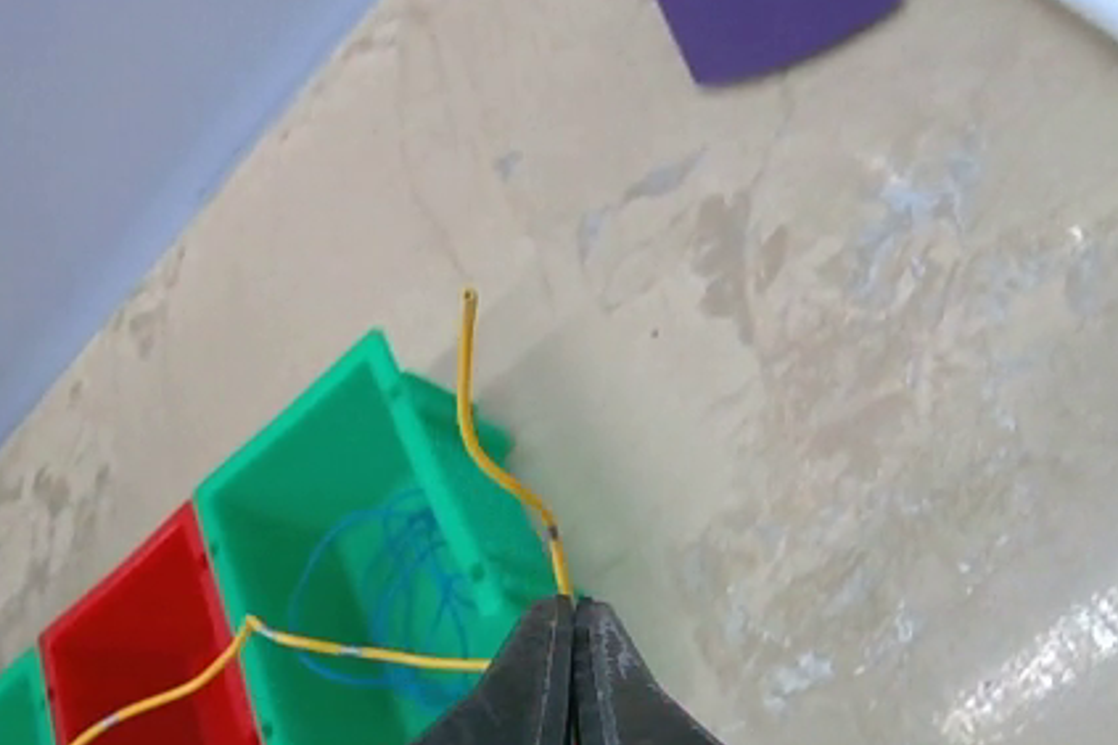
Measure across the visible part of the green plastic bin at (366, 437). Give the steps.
Real span: about 13.4 cm
Edge pixels: (268, 427), (475, 657)
Span in pixels = sqrt((475 - 268)^2 + (657 - 427)^2) = 309 px
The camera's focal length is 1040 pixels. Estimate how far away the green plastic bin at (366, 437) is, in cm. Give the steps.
Distance from the camera = focal length * real span / span in pixels = 1040 * 13.4 / 309 = 45.1 cm
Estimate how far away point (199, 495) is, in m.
0.461
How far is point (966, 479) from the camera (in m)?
0.365
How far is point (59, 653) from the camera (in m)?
0.496
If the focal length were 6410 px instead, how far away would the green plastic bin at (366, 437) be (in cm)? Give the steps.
Distance from the camera = focal length * real span / span in pixels = 6410 * 13.4 / 309 = 278.0 cm
